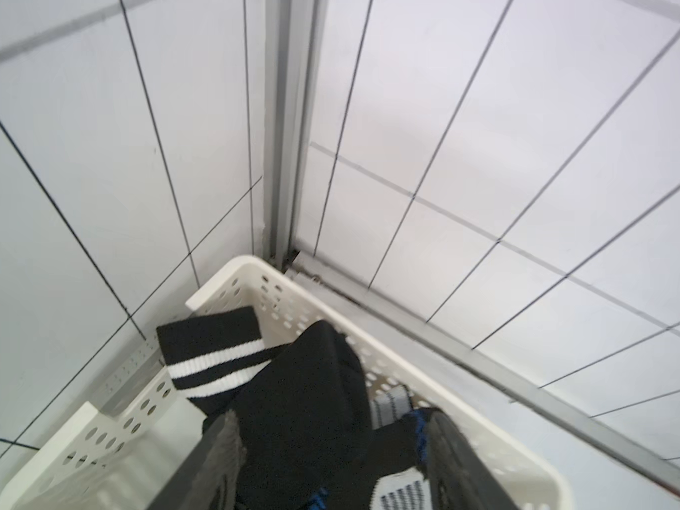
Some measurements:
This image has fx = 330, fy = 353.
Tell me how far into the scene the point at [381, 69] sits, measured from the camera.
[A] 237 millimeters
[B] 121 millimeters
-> A
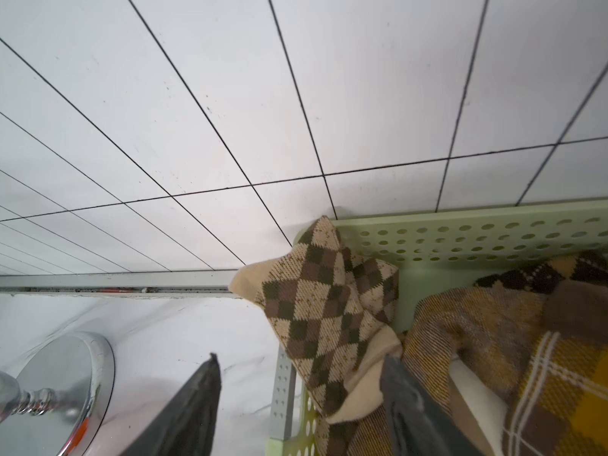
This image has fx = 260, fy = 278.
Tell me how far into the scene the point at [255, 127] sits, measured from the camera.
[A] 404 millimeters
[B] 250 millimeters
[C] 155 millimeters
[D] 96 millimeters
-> C
